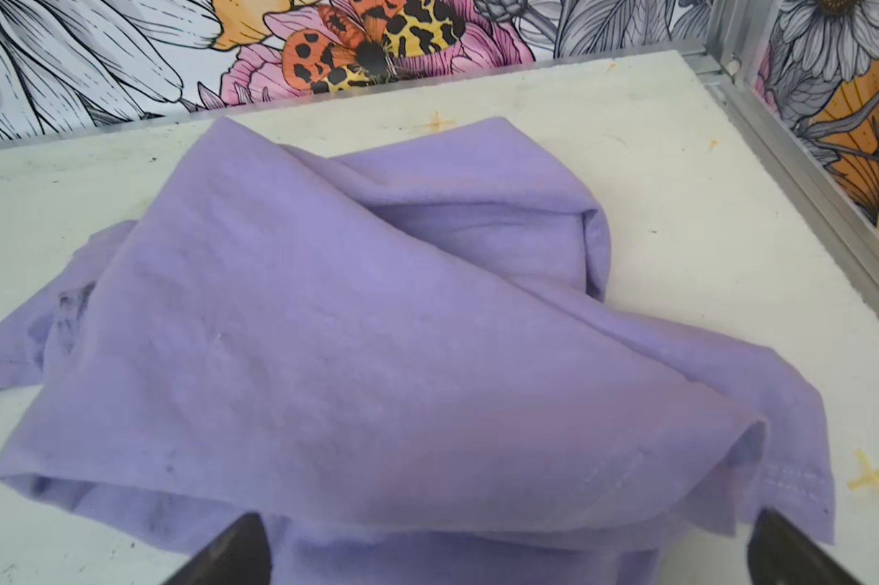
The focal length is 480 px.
Give the depth of the cloth at (x=390, y=329) relative to the camera. It may not be in the frame, in which case answer "None". Answer: 164mm.
